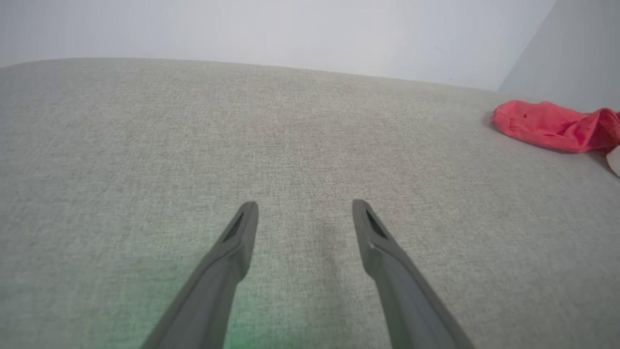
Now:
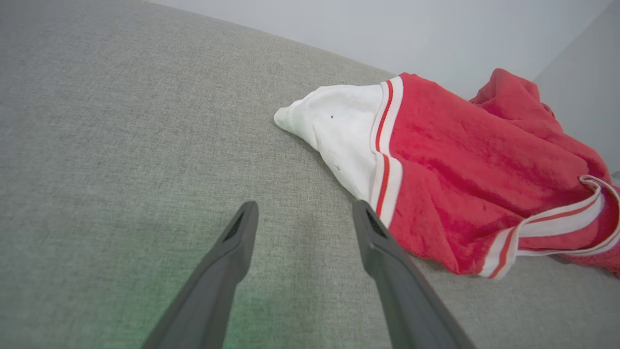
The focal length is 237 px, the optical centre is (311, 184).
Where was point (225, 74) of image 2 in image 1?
[180, 113]
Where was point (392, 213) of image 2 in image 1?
hidden
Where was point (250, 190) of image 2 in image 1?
[207, 244]
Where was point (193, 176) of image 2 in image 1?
[137, 240]
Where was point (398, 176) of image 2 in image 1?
moved
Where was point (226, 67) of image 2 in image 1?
[182, 105]
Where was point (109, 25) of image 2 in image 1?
[61, 88]
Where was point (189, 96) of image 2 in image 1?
[138, 145]
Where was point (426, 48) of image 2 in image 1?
[403, 44]
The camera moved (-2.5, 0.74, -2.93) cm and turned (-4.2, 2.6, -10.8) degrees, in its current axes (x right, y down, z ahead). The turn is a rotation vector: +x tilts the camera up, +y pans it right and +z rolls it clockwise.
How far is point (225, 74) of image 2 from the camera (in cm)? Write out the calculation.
In image 1: (180, 113)
Lens distortion: small
With the camera's turn undone = (180, 113) rotated by (4.2, -2.6, 10.8) degrees = (180, 66)
Parallax in x = 180 - 225 = -45 px
Pixels from centre = 180 - 311 = -131 px
Depth = (focal length · move right - pixels from centre · move ahead) / parallax = (237 · (-2.5) - (-131) · (-2.93)) / (-45) = (-592.5 - 383.83) / (-45) = -976.33 / (-45) = 21.7 cm
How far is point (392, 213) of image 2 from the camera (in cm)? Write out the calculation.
In image 1: hidden, so can't triangulate
Depth by eye ≈ 15.3 cm
